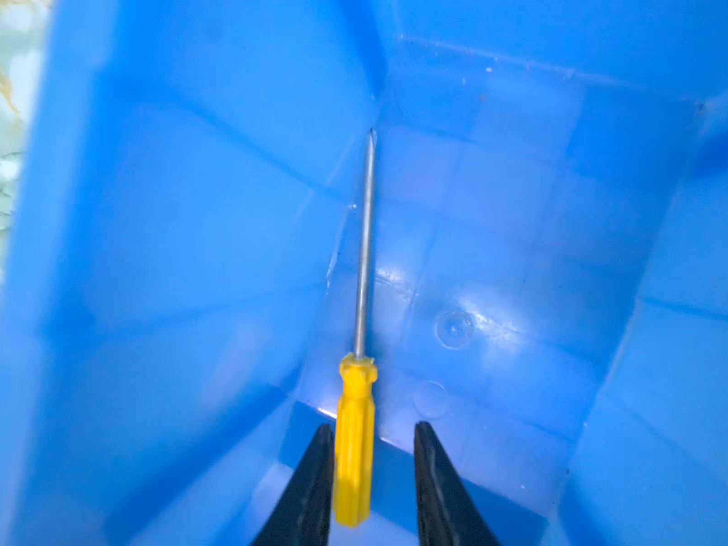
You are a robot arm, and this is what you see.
Estimate the camera's range to pixel column 319, row 440. -> The camera is 8.5 cm from pixel column 319, row 440.
Is the distance from the camera to pixel column 422, row 520 smaller than the distance from the camera to pixel column 579, row 54? Yes or no? -> Yes.
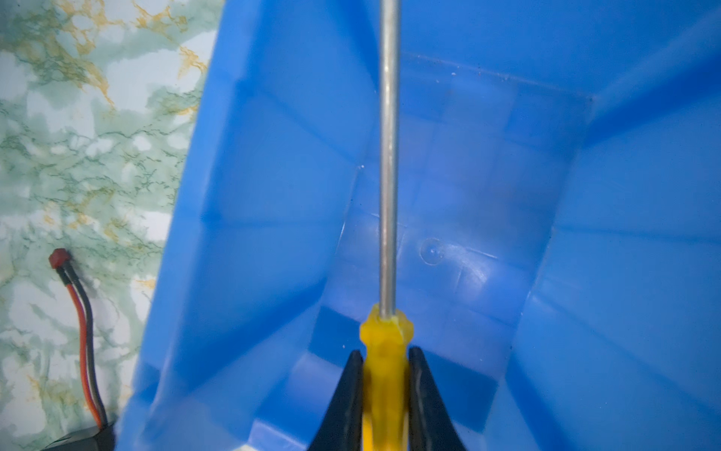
Estimate the camera's range to pixel column 201, row 59. -> The camera is 19.8 cm from pixel column 201, row 59.
Is the distance from the camera to pixel column 416, row 261 smaller than the distance from the camera to pixel column 576, row 32? Yes or no? -> No.
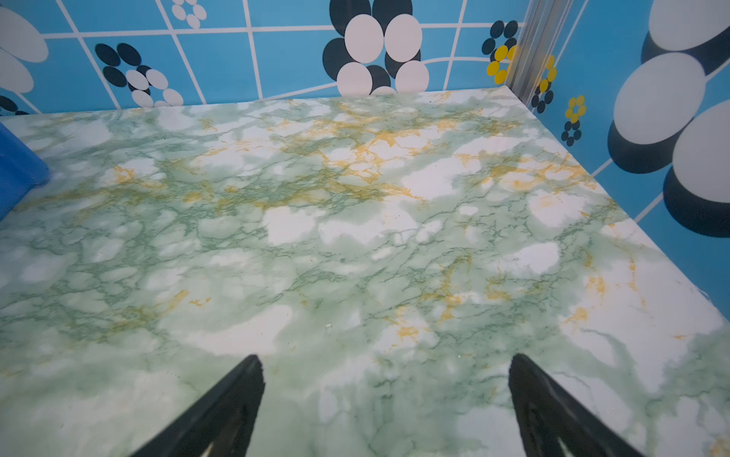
Estimate the camera's range to pixel column 211, row 363. -> The camera is 15.9 cm from pixel column 211, row 363.
Is the distance from the camera to pixel column 250, row 318 smaller than the distance from the camera to pixel column 91, row 103? Yes or no? -> Yes.
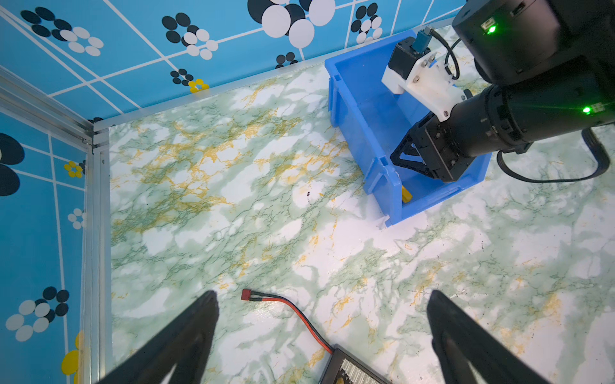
Estimate the camera's range to pixel column 146, row 44. -> The camera is 35.4 cm from pixel column 146, row 44.
Is the distance from the camera to pixel column 442, row 286 smaller than the distance from the camera to pixel column 212, row 154? Yes or no? -> Yes.
